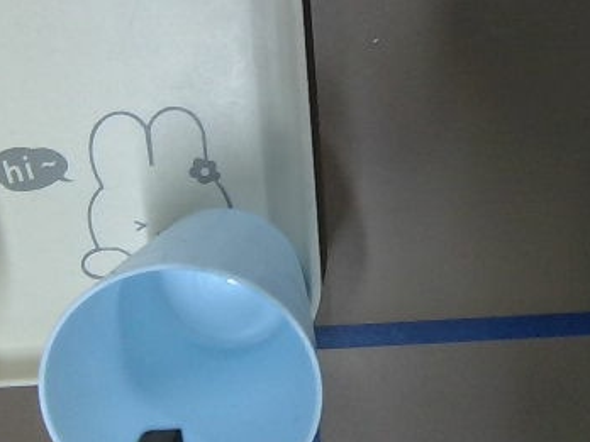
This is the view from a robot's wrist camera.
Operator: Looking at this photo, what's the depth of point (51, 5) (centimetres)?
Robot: Around 27.2 centimetres
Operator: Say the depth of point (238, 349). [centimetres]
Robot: Around 30.0 centimetres
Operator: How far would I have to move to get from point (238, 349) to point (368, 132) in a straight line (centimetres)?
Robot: Around 9.4 centimetres
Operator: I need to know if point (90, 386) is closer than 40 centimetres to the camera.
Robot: Yes
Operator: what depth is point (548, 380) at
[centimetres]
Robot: Around 30.7 centimetres
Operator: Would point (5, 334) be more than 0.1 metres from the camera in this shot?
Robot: Yes
